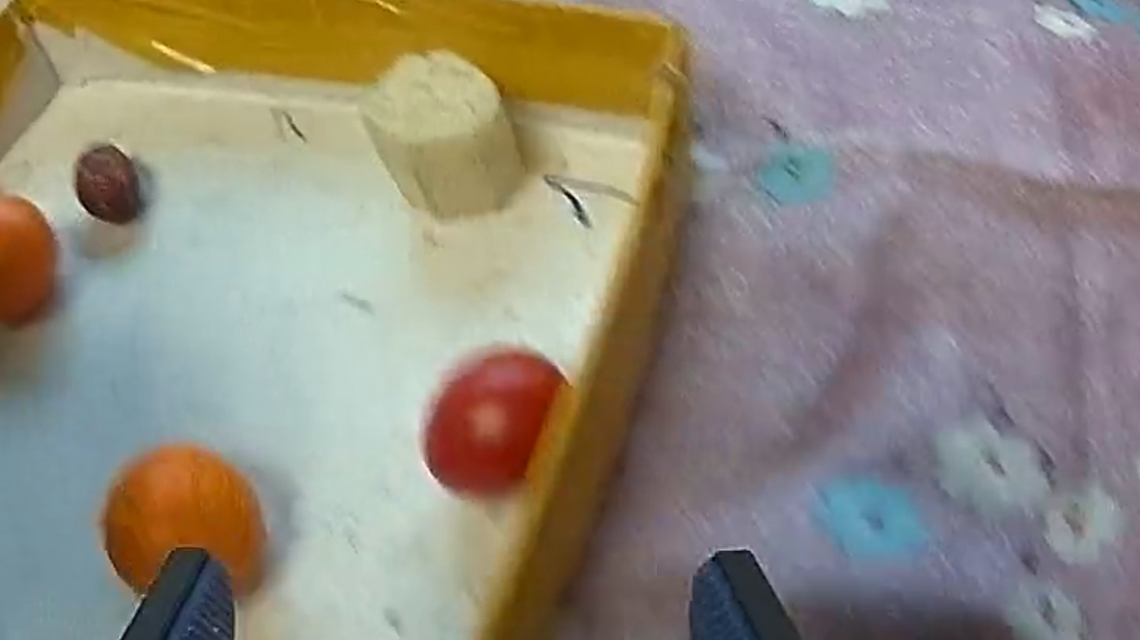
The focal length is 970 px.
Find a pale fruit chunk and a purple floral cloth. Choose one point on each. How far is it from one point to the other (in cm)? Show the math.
Pale fruit chunk: at (444, 137), depth: about 22.0 cm
Purple floral cloth: at (1010, 18), depth: about 23.8 cm
Offset in the image plane: about 17.1 cm
Depth offset = 23.8 - 22.0 = 1.8 cm
Distance = sqrt(offset in the image plane^2 + depth offset^2) = sqrt(17.1^2 + 1.8^2) = 17.2 cm
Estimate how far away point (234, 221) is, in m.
0.261
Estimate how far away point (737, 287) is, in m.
0.214
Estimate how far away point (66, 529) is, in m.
0.218
